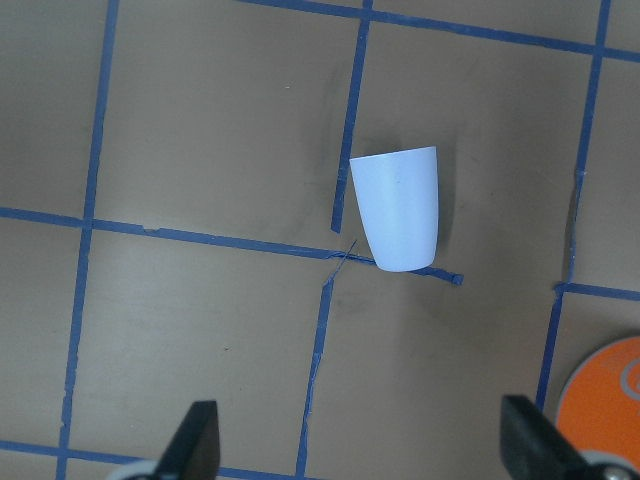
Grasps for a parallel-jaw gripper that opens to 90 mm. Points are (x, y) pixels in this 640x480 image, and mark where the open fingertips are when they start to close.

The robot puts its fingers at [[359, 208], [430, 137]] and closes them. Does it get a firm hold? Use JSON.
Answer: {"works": false, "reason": "slips"}

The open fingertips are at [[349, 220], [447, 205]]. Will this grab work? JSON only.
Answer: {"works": true}

